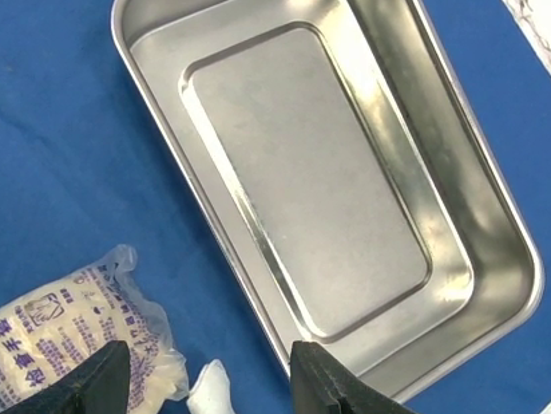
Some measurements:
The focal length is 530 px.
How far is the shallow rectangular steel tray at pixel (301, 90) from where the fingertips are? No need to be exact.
8in
